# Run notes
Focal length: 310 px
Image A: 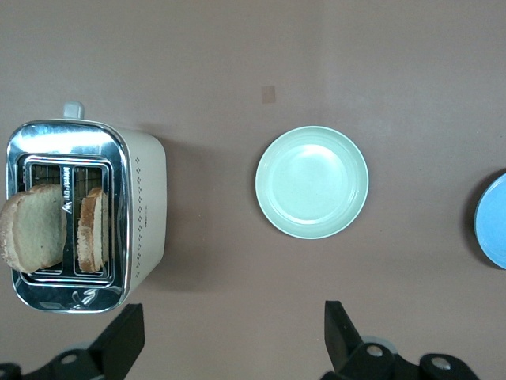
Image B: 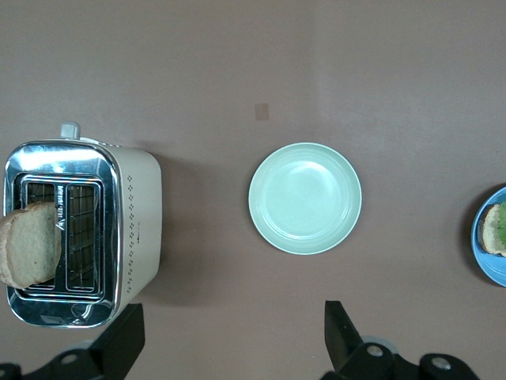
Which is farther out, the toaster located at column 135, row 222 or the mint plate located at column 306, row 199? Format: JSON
{"answer": "mint plate"}
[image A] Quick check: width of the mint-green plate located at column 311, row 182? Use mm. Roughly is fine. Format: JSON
{"answer_mm": 200}
